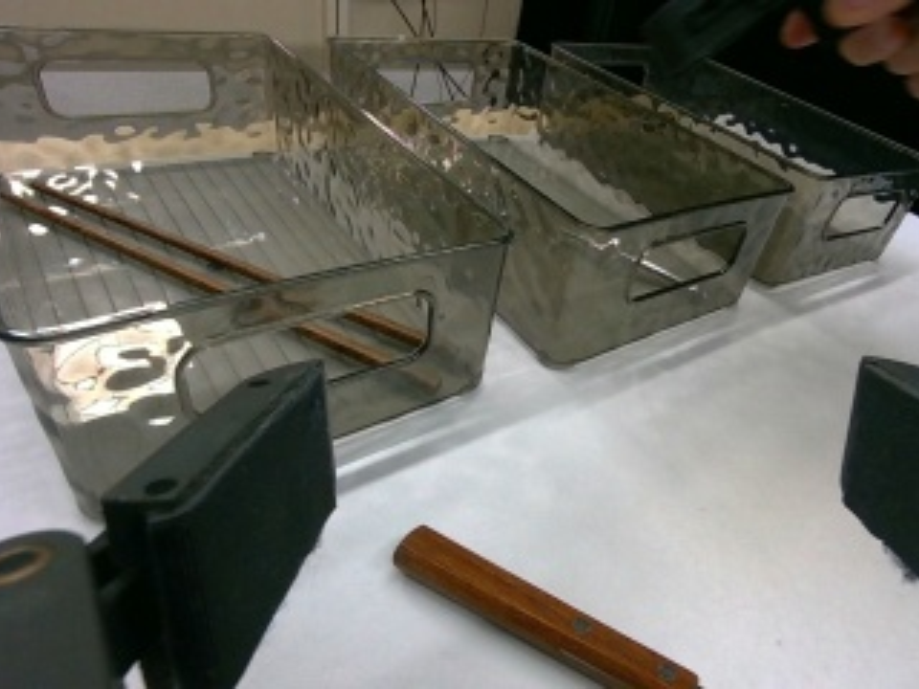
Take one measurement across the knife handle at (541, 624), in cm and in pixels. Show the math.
Physical size ≈ 1.4 cm
Edges: (532, 642), (556, 599)
Size in pixels = √((556 - 532)² + (642 - 599)²) = 49 px
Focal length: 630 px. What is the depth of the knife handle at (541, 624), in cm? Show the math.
Distance = focal length · physical size / size in pixels = 630 · 1.4 / 49 = 18.0 cm
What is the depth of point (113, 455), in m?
0.179
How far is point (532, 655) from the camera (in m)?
0.187
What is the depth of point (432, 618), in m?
0.190
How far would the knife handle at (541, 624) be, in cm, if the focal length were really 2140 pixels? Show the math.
Distance = focal length · physical size / size in pixels = 2140 · 1.4 / 49 = 61.1 cm
